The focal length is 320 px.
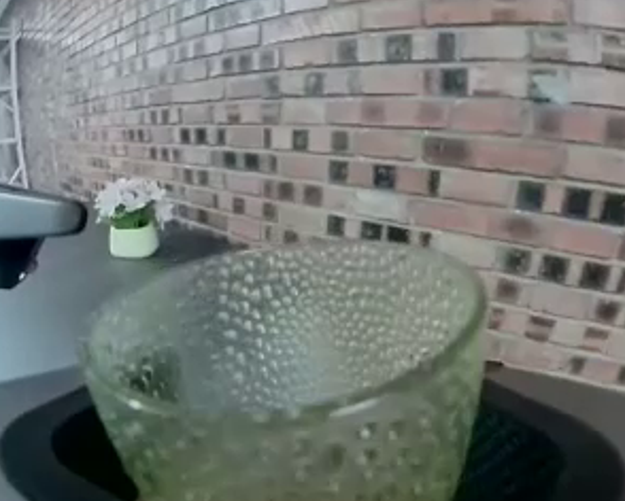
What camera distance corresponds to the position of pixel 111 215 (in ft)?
2.238

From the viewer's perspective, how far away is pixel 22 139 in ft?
6.286

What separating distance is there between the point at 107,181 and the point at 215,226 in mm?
726

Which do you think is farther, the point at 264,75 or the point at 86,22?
the point at 86,22

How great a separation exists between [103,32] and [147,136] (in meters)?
0.545

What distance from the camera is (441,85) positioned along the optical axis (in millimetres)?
486

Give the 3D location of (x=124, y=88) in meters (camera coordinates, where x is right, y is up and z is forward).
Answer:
(-0.686, 0.575, 0.956)

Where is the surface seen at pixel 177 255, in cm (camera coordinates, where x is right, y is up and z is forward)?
(-35.0, -1.9, 79.7)

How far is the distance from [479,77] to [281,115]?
0.412 metres

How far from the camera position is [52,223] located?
0.172 metres

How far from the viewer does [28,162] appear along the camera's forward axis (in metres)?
1.980

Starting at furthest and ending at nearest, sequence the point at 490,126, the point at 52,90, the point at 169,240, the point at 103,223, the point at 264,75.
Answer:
the point at 52,90 → the point at 103,223 → the point at 169,240 → the point at 264,75 → the point at 490,126

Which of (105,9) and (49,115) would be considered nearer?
(105,9)

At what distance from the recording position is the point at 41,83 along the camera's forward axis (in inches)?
56.90

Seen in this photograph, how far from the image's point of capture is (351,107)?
1.905 feet

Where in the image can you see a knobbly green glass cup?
(285, 412)

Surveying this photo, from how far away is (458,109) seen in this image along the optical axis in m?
0.487

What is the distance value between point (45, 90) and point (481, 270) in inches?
91.84
